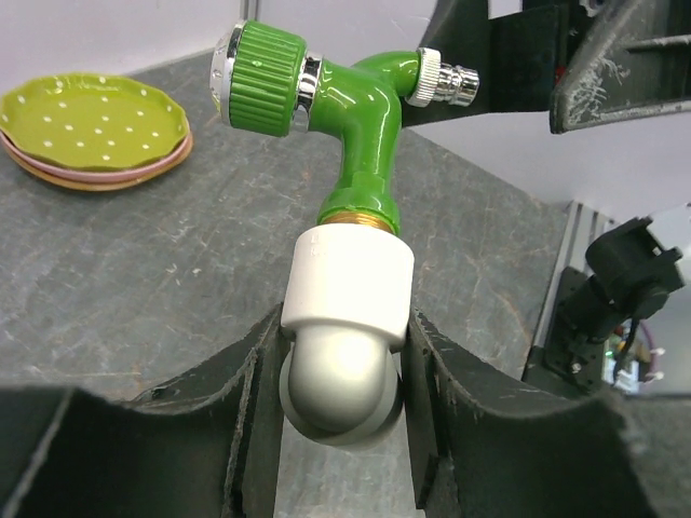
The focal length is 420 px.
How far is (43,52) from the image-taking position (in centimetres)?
56.5

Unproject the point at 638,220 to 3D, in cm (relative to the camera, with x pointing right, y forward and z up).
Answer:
(30.3, 44.2, 4.2)

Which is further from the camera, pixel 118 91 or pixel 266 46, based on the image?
pixel 118 91

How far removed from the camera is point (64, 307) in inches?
14.97

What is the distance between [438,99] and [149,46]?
0.70m

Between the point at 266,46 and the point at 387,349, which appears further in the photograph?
the point at 266,46

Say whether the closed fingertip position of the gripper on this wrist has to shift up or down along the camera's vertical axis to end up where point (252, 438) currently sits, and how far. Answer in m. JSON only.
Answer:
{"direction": "down", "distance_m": 0.018}

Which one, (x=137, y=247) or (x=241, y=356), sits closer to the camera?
(x=241, y=356)

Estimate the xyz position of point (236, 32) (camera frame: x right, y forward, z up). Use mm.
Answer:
(-40, 144, 78)

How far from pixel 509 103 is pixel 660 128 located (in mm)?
575

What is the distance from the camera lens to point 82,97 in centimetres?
53.1

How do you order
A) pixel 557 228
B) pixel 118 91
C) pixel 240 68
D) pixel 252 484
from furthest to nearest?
pixel 557 228 > pixel 118 91 > pixel 240 68 > pixel 252 484

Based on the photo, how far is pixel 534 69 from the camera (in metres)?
0.22

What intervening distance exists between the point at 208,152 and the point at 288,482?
43.5 centimetres

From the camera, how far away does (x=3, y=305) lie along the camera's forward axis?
14.44 inches

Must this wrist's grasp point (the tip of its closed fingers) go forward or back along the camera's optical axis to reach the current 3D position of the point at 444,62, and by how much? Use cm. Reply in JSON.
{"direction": "forward", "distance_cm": 6.7}

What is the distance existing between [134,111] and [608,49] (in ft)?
1.84

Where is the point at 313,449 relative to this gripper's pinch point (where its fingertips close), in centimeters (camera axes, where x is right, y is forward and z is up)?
(-3.1, 20.6, -14.1)

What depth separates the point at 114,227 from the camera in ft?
1.49

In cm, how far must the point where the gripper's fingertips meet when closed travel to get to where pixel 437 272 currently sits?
40.8

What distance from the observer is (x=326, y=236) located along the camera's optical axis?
119 millimetres

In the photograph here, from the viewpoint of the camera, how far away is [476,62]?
0.23m

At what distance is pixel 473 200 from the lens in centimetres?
67.7

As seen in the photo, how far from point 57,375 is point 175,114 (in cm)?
35.4

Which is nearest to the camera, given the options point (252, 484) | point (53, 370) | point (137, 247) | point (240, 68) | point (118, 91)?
point (252, 484)

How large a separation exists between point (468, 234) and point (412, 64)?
1.519ft

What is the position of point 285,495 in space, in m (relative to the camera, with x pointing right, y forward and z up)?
(-0.052, 0.326, -0.183)
